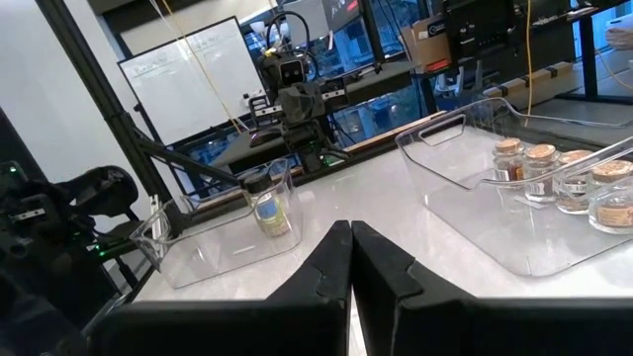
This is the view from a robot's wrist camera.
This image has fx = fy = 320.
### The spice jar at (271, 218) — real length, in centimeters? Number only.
11.2

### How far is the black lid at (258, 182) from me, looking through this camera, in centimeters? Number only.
53.4

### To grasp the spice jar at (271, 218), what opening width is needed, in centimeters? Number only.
4.8

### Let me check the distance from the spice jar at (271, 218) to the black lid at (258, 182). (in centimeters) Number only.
6.4

